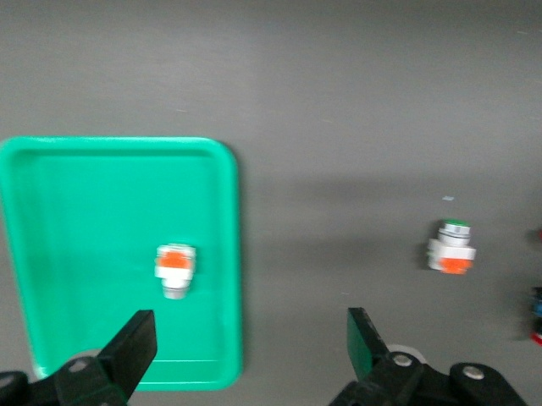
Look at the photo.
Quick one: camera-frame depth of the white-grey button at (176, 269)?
15.3 in.

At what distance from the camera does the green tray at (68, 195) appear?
15.5 in.

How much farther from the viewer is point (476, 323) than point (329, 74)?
3.3 in.

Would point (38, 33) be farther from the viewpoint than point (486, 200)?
No.

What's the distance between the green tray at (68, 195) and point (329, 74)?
13.4 in.

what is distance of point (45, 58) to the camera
14.0 in.

